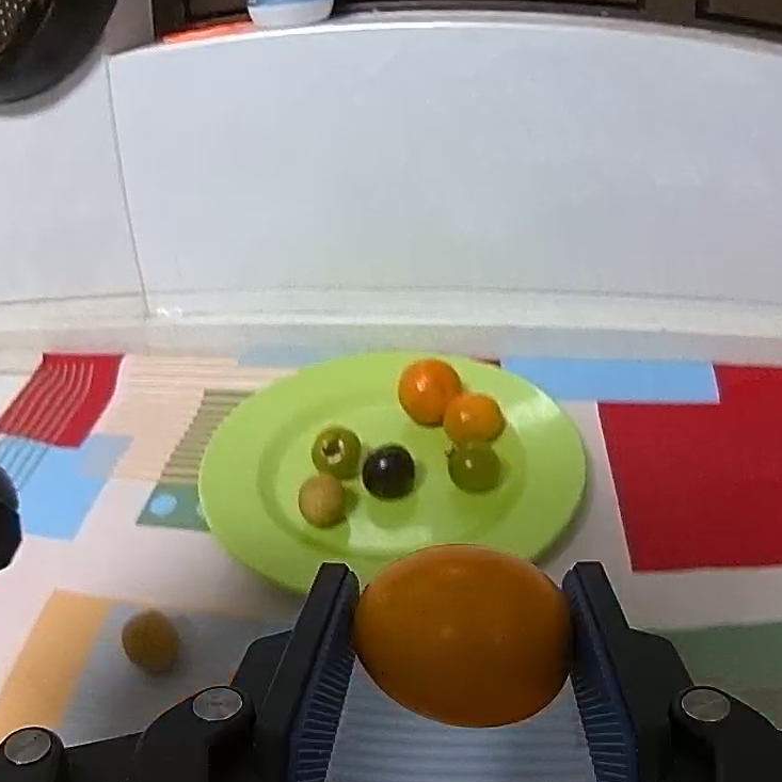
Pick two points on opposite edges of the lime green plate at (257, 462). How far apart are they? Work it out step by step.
Real size ≈ 21.9 cm
Edges: (200, 493), (580, 437)
Size in the image = √((580 − 200)² + (493 − 437)²) = 384 px
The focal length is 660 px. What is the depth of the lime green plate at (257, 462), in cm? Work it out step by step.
Depth = focal length × real size / size in the image = 660 × 21.9 / 384 = 37.6 cm
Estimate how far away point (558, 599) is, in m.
0.103
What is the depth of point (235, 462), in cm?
36.7
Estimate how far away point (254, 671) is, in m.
0.083
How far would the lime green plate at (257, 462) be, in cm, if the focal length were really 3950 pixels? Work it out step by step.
Depth = focal length × real size / size in the image = 3950 × 21.9 / 384 = 225.3 cm
